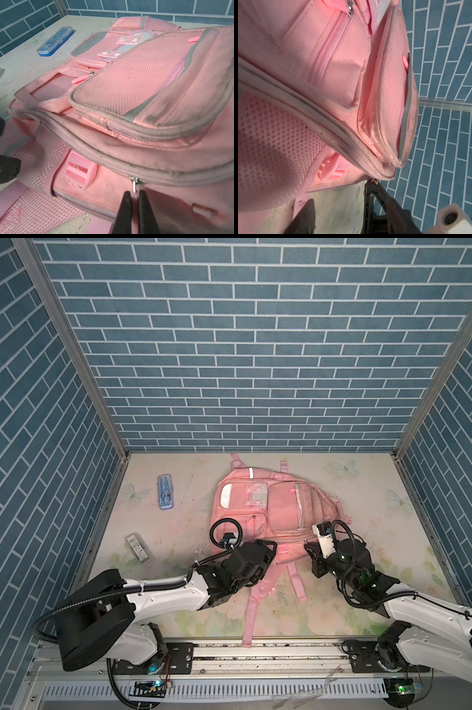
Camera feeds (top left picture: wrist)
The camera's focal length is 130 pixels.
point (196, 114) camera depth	88 millimetres.
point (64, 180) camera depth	141 millimetres.
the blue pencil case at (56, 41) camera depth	490 millimetres.
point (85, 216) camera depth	158 millimetres.
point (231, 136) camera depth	86 millimetres.
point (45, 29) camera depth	640 millimetres.
